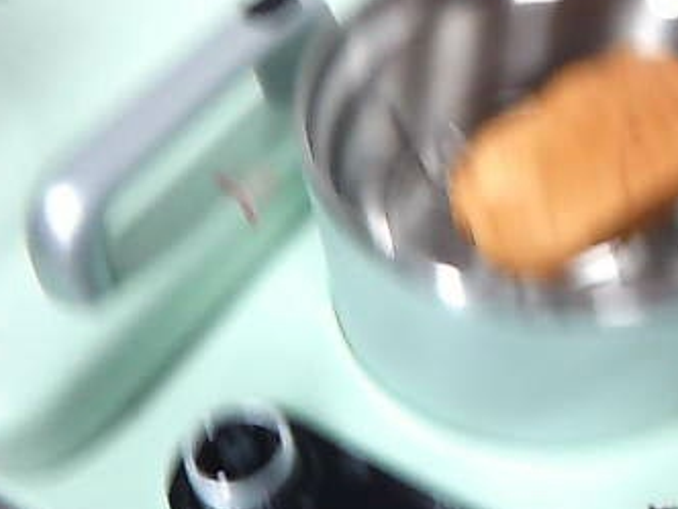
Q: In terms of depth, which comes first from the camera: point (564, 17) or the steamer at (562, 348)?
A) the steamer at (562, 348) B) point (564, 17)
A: A)
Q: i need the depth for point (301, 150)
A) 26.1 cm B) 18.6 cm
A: A)
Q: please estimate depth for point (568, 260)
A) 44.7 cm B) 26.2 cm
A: B)
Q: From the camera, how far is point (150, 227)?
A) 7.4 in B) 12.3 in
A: B)
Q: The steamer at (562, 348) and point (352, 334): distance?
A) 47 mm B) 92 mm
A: B)
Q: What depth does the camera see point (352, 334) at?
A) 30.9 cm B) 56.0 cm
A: A)
